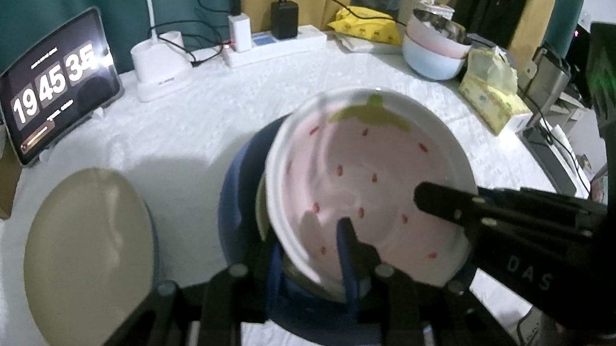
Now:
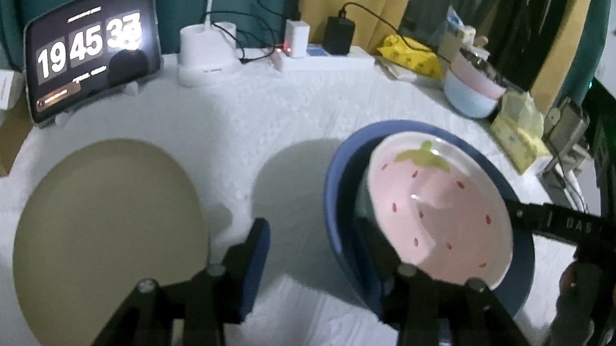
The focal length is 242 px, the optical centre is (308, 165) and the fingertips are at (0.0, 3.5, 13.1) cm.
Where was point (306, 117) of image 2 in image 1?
[250, 112]
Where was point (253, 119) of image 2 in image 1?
[201, 124]
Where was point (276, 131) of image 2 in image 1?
[221, 132]
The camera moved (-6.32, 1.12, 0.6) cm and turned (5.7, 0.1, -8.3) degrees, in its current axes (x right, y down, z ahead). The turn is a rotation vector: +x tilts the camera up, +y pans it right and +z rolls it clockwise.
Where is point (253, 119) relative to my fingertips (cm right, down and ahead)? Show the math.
In image 1: (201, 124)
Lens distortion: too large to triangulate
Estimated depth ≈ 27.8 cm
Right of the camera ≈ -6.5 cm
Down from the camera ≈ -5.5 cm
From the fingertips = (right, down, depth) - fingertips = (-6.5, -5.5, 27.8) - (0.0, 3.5, 13.1) = (-6.5, -9.0, 14.7) cm
Would the fingertips close on that exact spot? no
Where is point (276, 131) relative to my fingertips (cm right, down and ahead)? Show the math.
In image 1: (221, 132)
Lens distortion: too large to triangulate
Estimated depth ≈ 27.0 cm
Right of the camera ≈ -3.7 cm
Down from the camera ≈ -3.9 cm
From the fingertips = (right, down, depth) - fingertips = (-3.7, -3.9, 27.0) - (0.0, 3.5, 13.1) = (-3.7, -7.4, 13.9) cm
Would the fingertips close on that exact spot? no
